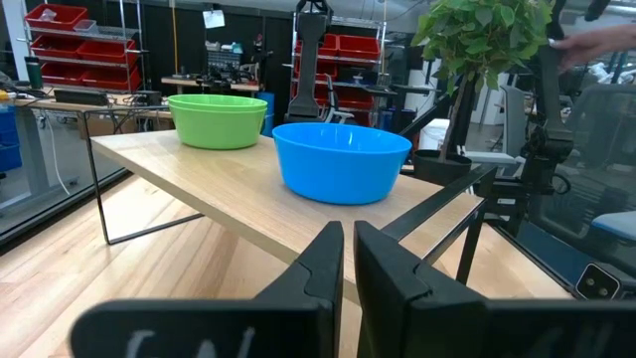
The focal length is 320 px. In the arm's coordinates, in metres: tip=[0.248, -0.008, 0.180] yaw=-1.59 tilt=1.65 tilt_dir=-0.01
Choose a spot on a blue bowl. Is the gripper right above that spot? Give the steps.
Blue bowl: at (341, 159)
Going straight down, the gripper lands: below the picture
Offset right in the picture ≈ 0.004 m
Offset up in the picture ≈ 0.125 m
Picture right, in the arm's axes = (cos(yaw), sin(yaw)) = (cos(-1.59), sin(-1.59)) = (-0.019, -1.000)
Picture up, in the arm's axes = (-sin(yaw), cos(yaw)) = (1.000, -0.019)
Move = offset right · picture right + offset up · picture up = 0.004 · (-0.019, -1.000) + 0.125 · (1.000, -0.019) = (0.125, -0.006) m
Target = tip + move = (0.248, -0.008) + (0.125, -0.006) = (0.373, -0.014) m
Length of the move = √(0.125² + (-0.006)²) = 0.125 m
Lined up (within 0.02 m)? 0.125 ≥ 0.02, so no
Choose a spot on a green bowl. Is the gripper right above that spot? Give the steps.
Green bowl: at (211, 129)
Going straight down, the gripper lands: below the picture
Offset right in the picture ≈ -0.134 m
Offset up in the picture ≈ 0.261 m
Picture right, in the arm's axes = (cos(yaw), sin(yaw)) = (cos(-1.59), sin(-1.59)) = (-0.019, -1.000)
Picture up, in the arm's axes = (-sin(yaw), cos(yaw)) = (1.000, -0.019)
Move = offset right · picture right + offset up · picture up = -0.134 · (-0.019, -1.000) + 0.261 · (1.000, -0.019) = (0.264, 0.129) m
Target = tip + move = (0.248, -0.008) + (0.264, 0.129) = (0.512, 0.121) m
Length of the move = √(0.264² + 0.129²) = 0.294 m
Lined up (within 0.02 m)? 0.294 ≥ 0.02, so no
